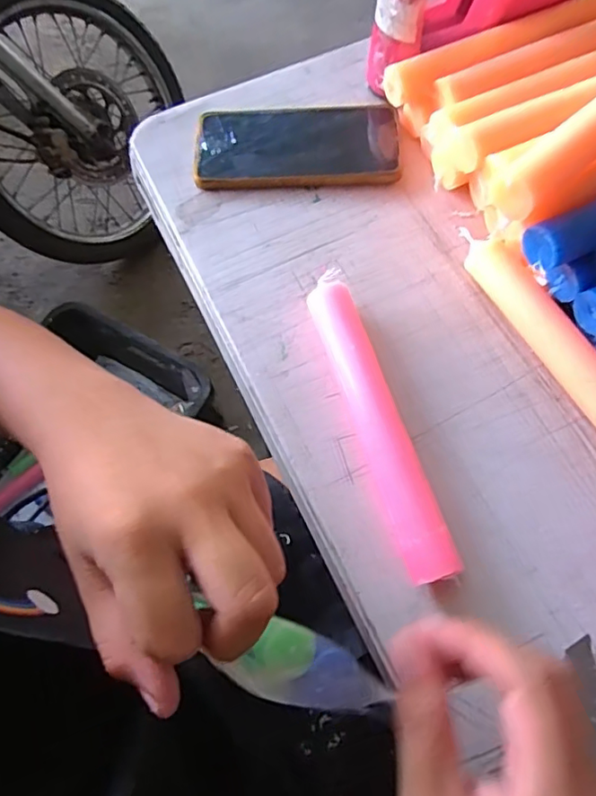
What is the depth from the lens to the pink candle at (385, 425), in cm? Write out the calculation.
Opposite edges: (316, 284), (439, 580)
Actual span across the line of sight ≈ 19.9 cm
Span in pixels = √((439 - 316)² + (580 - 284)²) = 321 px
Focal length ≈ 560 px
Distance = focal length × actual span / span in pixels = 560 × 19.9 / 321 = 34.7 cm
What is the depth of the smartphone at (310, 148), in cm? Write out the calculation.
Opposite edges: (194, 152), (399, 144)
Actual span across the line of sight ≈ 16.6 cm
Span in pixels = √((399 - 194)² + (152 - 144)²) = 205 px
Distance = focal length × actual span / span in pixels = 560 × 16.6 / 205 = 45.3 cm
